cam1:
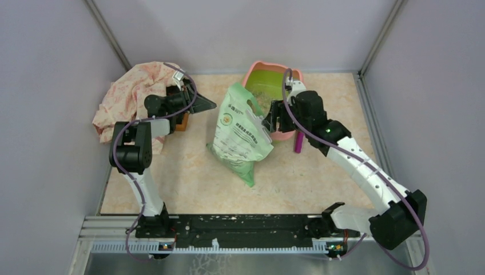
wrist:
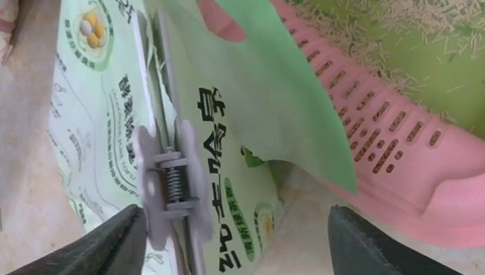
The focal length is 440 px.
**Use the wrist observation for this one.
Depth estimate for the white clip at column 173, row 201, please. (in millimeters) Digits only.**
153

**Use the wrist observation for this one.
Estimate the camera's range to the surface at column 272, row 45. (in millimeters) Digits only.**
202

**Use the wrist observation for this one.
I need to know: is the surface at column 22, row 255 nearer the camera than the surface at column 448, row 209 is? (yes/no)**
No

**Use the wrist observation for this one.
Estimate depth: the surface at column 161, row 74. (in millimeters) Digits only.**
174

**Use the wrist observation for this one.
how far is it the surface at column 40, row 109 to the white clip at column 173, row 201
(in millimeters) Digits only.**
423

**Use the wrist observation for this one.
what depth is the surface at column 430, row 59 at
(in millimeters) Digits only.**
352

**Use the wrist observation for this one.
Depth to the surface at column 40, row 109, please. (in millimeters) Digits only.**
515

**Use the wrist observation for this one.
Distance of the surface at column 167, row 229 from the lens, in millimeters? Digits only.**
152

